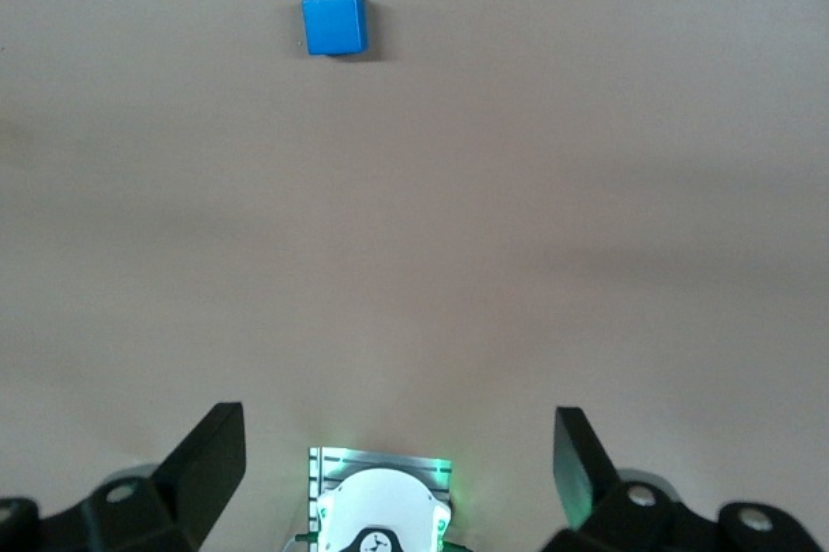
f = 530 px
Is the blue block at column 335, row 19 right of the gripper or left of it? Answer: left
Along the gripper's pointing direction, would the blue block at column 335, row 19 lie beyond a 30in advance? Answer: no
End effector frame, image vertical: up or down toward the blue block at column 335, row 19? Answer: up
